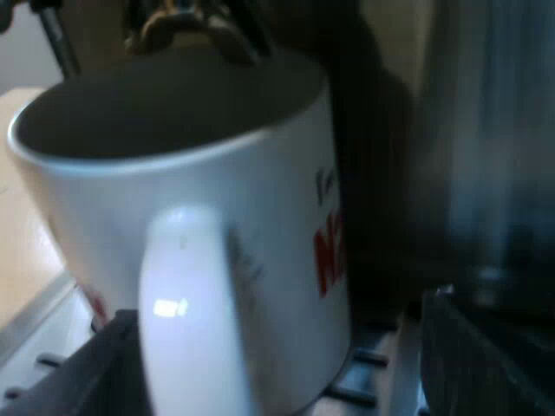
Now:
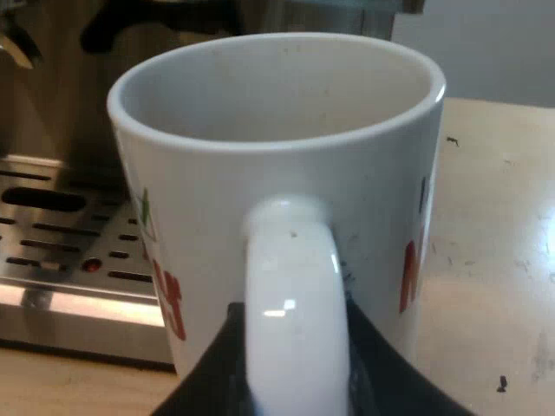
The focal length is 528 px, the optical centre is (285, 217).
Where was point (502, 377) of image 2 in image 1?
out of view
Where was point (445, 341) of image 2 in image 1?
out of view
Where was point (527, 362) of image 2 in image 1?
out of view
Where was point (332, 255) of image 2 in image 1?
moved
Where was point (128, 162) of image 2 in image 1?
moved
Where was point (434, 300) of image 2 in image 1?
out of view
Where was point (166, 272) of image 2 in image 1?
moved
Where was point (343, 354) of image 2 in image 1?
moved
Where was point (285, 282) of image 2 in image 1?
moved
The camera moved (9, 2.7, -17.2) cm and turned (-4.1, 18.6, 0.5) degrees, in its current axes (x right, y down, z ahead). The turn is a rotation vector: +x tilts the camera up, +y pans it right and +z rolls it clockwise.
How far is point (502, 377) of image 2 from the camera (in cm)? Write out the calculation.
Same point in image 1: out of view, so can't triangulate
Estimated depth ≈ 34.6 cm
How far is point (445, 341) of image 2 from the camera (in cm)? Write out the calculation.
Same point in image 1: out of view, so can't triangulate
Estimated depth ≈ 36.5 cm
